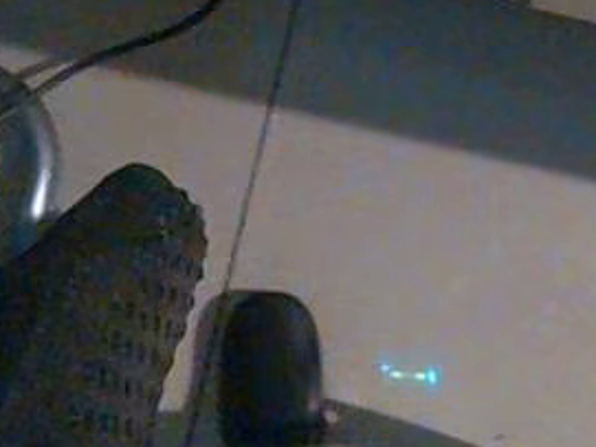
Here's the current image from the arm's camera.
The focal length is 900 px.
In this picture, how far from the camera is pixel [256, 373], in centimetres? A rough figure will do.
Around 60 cm.
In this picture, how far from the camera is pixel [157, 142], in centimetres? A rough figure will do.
Around 62 cm.
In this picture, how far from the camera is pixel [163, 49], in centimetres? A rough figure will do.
Around 63 cm.
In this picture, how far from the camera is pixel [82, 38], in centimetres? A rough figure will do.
Around 63 cm.
